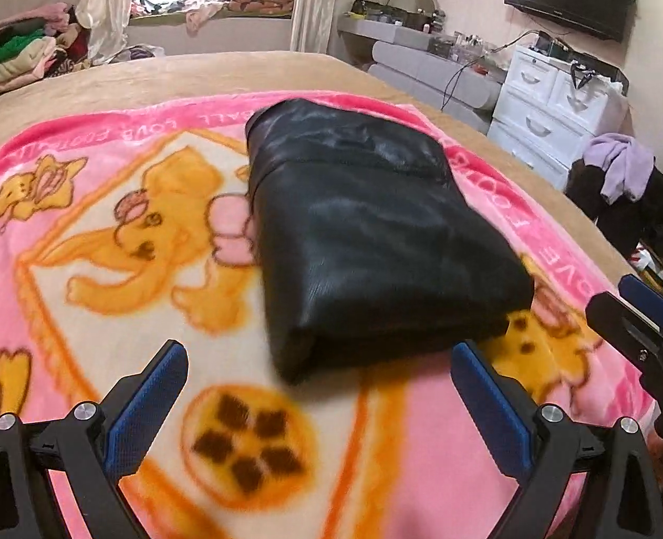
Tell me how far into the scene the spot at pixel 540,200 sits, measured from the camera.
20.6 in

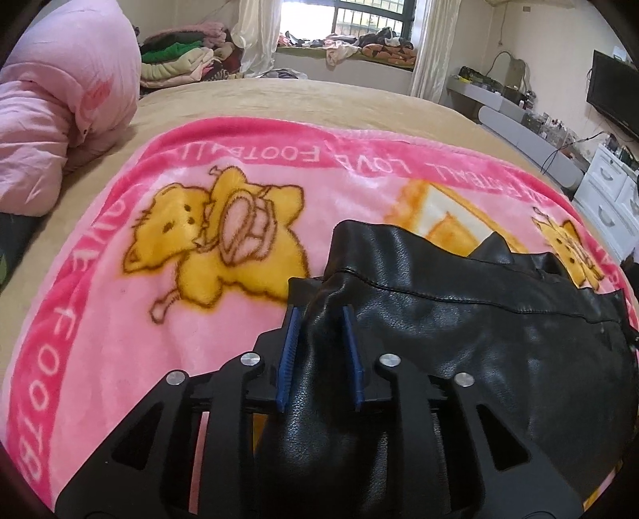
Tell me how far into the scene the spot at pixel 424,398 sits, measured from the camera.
2.2 in

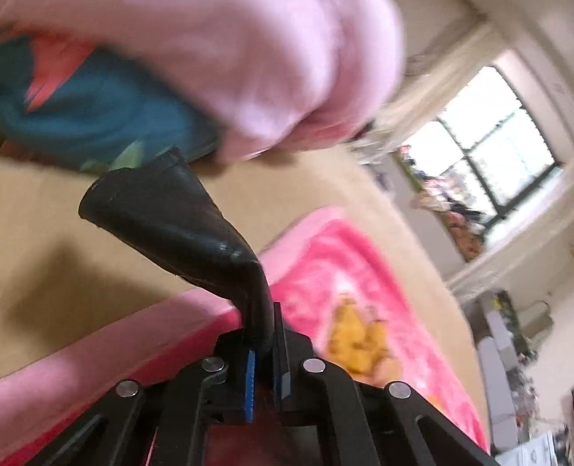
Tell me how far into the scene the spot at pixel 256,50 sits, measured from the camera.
8.2 in

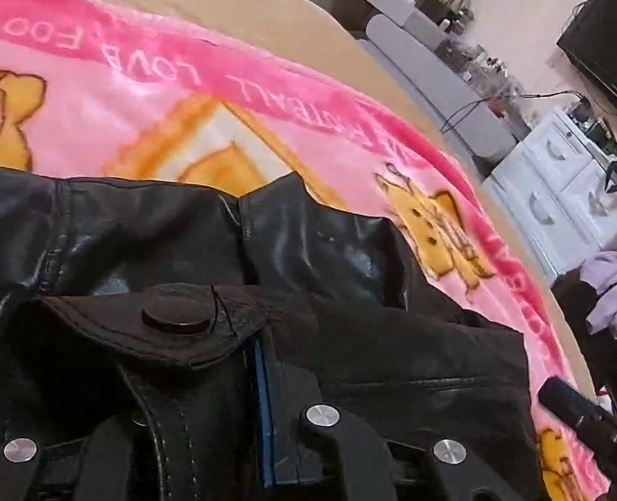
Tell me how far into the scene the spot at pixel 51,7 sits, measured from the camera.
13.5 in

